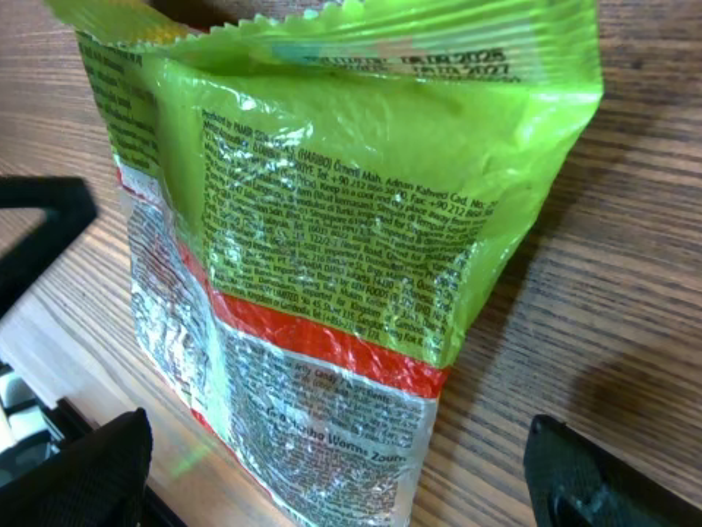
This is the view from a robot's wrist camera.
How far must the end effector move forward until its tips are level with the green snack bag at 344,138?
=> 1.5 cm
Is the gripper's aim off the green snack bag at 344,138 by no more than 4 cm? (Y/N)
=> N
